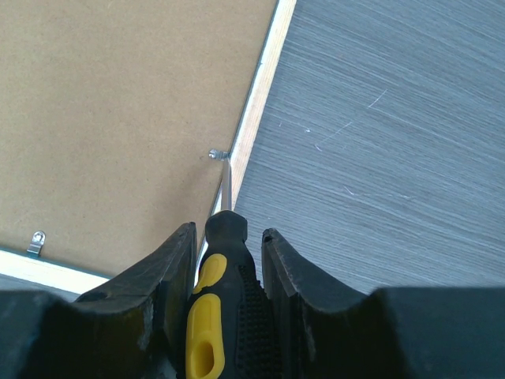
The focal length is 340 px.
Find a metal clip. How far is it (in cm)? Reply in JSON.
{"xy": [39, 236], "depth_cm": 24.4}
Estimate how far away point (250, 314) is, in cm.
10.4
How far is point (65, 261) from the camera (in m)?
0.247
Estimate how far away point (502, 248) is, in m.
0.343
